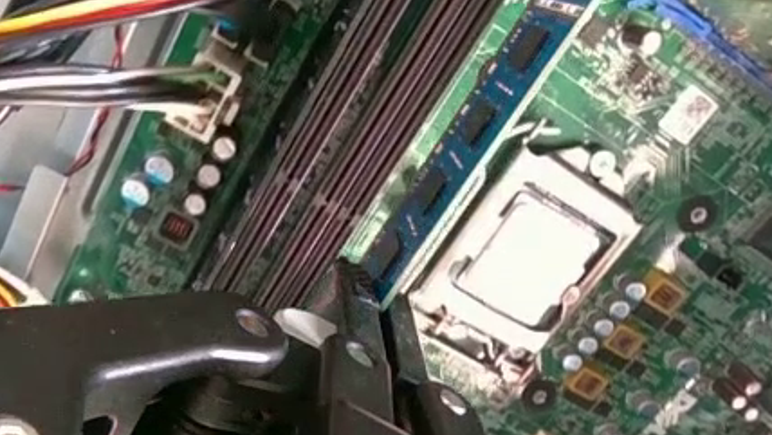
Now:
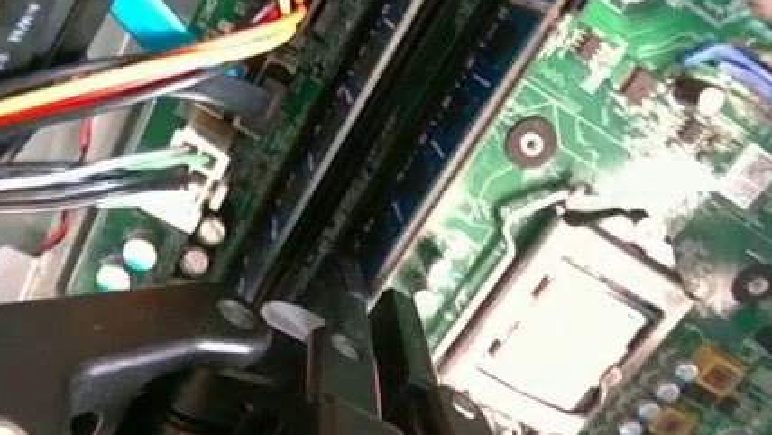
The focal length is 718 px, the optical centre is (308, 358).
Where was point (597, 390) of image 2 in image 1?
[558, 308]
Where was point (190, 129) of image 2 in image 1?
[209, 53]
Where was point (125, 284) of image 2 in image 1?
[144, 198]
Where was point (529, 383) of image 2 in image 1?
[498, 300]
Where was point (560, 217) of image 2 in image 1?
[524, 147]
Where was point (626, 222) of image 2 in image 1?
[583, 154]
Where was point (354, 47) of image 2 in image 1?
out of view
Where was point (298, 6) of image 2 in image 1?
out of view
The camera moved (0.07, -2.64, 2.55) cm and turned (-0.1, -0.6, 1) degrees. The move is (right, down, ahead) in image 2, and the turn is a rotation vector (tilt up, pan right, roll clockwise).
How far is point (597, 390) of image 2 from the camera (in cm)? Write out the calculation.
Same point in image 1: (558, 308)
Lens distortion: small
Corrected for the turn = (558, 308) rotated by (0.1, 0.6, -1) degrees = (566, 302)
Parallax in y = 302 − 390 = -88 px
Pixels from centre = 302 − 358 = -56 px
Depth = (focal length × move down − pixels from centre × move ahead) / parallax = (718 × (-2.64) − (-56) × 2.55) / (-88) = (-1895.52 − (-142.8)) / (-88) = -1752.72 / (-88) = 19.9 cm
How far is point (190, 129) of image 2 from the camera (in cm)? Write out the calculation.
Same point in image 1: (209, 53)
Lens distortion: small
Corrected for the turn = (209, 53) rotated by (0.1, 0.6, -1) degrees = (211, 54)
Parallax in y = 54 − 129 = -75 px
Pixels from centre = 54 − 358 = -304 px
Depth = (focal length × move down − pixels from centre × move ahead) / parallax = (718 × (-2.64) − (-304) × 2.55) / (-75) = (-1895.52 − (-775.2)) / (-75) = -1120.32 / (-75) = 14.9 cm
